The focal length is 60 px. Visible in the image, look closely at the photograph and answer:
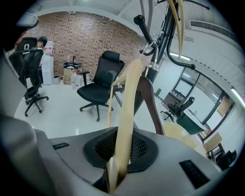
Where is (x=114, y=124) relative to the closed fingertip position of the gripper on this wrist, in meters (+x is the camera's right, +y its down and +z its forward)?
(-0.174, 0.613, 1.319)

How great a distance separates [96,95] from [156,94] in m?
5.245

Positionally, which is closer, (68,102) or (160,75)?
(68,102)

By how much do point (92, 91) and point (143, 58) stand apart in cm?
398.9

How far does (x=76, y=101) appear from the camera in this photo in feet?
5.119

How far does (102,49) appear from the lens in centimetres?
218.3

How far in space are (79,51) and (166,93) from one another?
631.0cm

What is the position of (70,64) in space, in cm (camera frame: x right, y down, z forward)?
(-185.4, -125.8, 158.1)

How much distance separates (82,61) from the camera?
7.030ft

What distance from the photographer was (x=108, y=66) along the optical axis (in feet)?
4.165

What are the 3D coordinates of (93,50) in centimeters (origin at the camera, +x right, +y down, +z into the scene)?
(-124.8, -212.2, 207.6)

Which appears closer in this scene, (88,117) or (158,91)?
(88,117)

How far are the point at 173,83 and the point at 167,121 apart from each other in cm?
330.2

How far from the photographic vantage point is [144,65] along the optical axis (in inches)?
149.64

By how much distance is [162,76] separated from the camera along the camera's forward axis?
173.04 inches

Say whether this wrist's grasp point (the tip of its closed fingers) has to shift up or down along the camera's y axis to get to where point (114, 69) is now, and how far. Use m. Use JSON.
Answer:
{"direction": "up", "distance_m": 0.722}

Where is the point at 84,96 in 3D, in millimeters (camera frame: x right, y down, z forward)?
(-686, -37, 1000)

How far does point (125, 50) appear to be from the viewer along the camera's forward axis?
2.642 metres

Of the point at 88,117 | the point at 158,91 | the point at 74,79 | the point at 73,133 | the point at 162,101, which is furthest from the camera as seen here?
the point at 158,91

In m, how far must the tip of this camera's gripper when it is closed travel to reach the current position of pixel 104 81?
1.512

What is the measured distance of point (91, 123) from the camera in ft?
4.017

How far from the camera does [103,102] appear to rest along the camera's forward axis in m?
1.094

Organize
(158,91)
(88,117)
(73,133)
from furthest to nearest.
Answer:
(158,91)
(88,117)
(73,133)

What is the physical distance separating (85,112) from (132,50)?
373.6 centimetres

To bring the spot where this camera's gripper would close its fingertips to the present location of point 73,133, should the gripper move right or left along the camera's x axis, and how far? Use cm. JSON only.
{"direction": "left", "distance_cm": 95.1}

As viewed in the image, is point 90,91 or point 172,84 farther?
point 172,84

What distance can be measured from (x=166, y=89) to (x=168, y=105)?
103.70 inches
